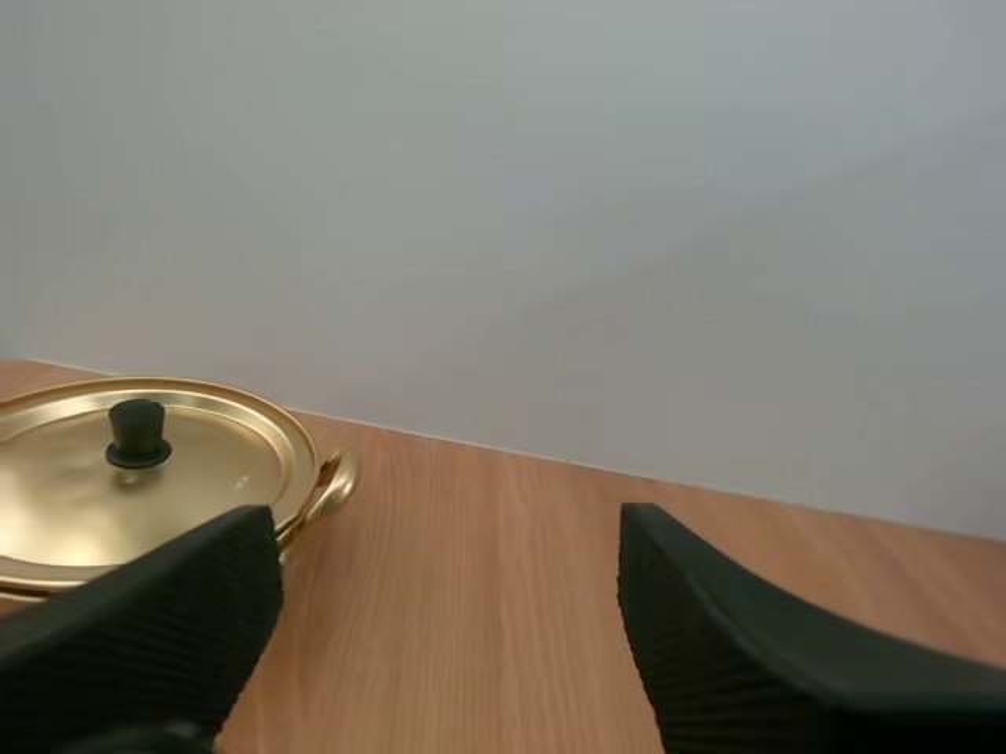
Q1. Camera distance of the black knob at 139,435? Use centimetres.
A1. 26.1

